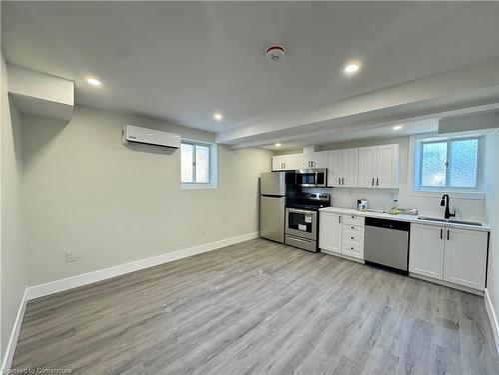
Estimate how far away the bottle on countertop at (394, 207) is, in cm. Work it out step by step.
Edge pixels: (395, 199), (395, 214)
True size ≈ 28.6 cm
Size in the image = 214 - 199 = 15 px
Focal length ≈ 210 px
Depth = focal length × true size / size in the image = 210 × 28.6 / 15 = 400.4 cm
